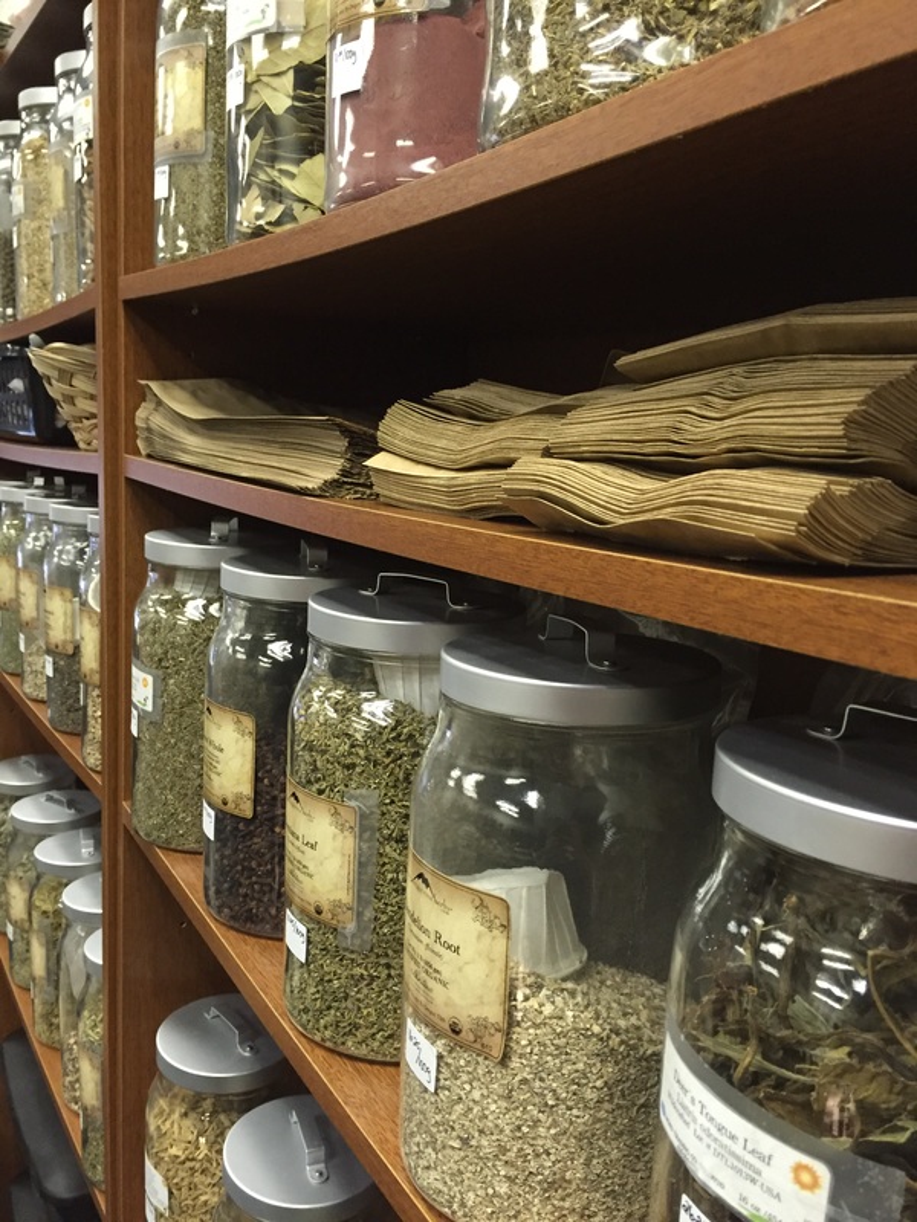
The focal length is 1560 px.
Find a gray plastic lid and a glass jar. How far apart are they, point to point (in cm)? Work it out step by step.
Gray plastic lid: at (581, 677), depth ≈ 69.6 cm
Glass jar: at (358, 802), depth ≈ 81.3 cm
Offset across the image ≈ 12.8 cm
Depth offset = 81.3 − 69.6 = 11.7 cm
Straight-line distance = √(offset across the image² + depth offset²) = √(12.8² + 11.7²) = 17.3 cm
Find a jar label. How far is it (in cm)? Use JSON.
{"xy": [457, 958], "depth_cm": 68.9}
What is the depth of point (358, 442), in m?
0.90
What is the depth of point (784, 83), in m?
0.51
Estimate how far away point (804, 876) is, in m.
0.58
